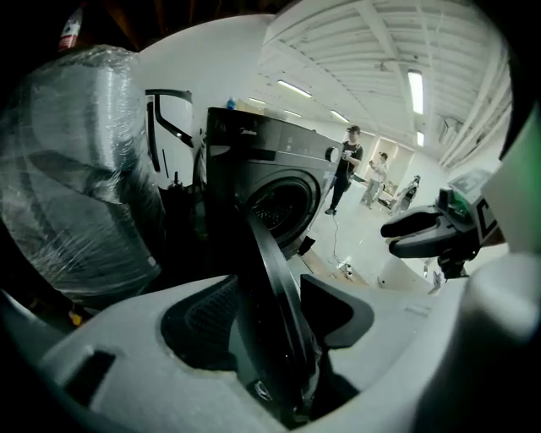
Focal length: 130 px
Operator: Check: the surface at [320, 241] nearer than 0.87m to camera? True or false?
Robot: false
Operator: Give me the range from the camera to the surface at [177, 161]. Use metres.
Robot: 0.86m
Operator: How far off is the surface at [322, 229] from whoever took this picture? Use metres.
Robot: 2.01m
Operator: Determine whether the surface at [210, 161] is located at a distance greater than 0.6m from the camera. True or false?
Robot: false
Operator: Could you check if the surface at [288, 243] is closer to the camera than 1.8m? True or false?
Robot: true
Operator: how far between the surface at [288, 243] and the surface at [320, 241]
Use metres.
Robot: 1.18m
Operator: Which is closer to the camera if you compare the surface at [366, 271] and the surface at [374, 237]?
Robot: the surface at [366, 271]
